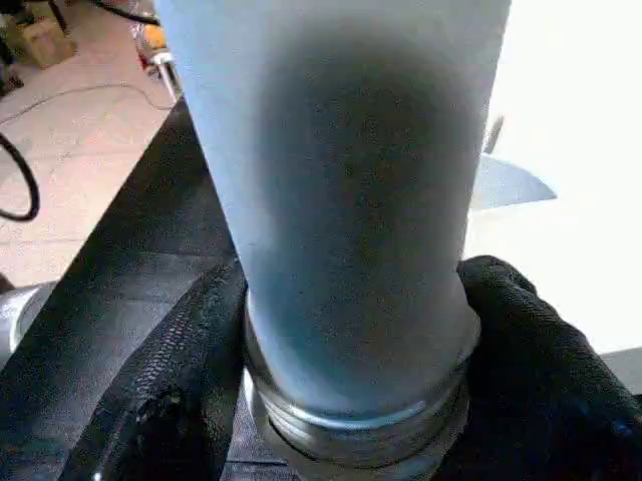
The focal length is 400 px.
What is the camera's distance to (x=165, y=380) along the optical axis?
0.063 m

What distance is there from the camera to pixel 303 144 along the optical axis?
5.0cm

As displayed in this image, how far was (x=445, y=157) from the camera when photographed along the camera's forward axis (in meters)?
0.054

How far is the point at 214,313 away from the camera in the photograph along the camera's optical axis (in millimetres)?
78

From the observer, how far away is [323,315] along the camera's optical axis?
0.065m

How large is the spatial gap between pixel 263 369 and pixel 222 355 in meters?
0.011

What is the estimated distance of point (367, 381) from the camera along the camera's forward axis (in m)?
0.073

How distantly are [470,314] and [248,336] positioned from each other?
4.6cm

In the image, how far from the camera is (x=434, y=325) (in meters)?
0.072

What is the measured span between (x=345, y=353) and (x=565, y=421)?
3.6 cm

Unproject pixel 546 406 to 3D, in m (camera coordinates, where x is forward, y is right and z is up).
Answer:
(0.066, 0.038, -0.027)

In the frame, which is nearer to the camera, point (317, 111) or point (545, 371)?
point (317, 111)

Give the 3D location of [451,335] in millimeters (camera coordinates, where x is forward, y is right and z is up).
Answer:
(76, 25, -18)

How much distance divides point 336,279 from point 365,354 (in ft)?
0.057

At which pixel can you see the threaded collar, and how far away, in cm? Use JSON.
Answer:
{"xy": [350, 426], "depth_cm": 7.8}

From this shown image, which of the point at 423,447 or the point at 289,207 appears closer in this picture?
the point at 289,207

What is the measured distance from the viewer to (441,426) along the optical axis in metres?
0.083
